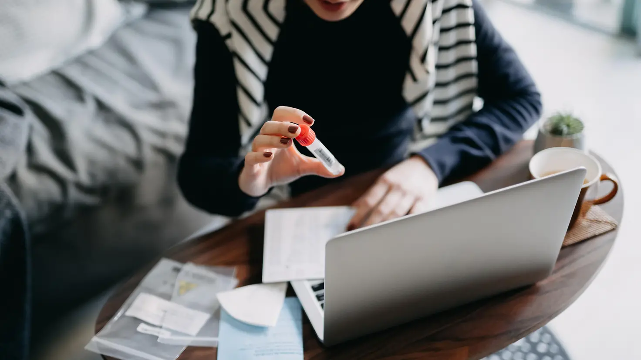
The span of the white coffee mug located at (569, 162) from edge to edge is 11 centimetres.
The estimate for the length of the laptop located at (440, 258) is 31 centimetres.
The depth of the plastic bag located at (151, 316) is 91 centimetres.
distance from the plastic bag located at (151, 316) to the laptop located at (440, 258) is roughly 34 centimetres
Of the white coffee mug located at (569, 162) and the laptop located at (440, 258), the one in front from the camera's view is the laptop.
